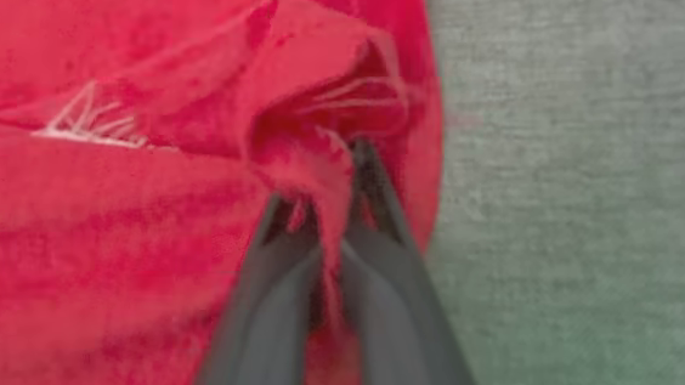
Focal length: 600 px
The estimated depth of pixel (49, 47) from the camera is 4.7 inches.
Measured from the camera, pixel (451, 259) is 4.1 inches away.
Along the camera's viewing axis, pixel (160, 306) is 4.3 inches out.
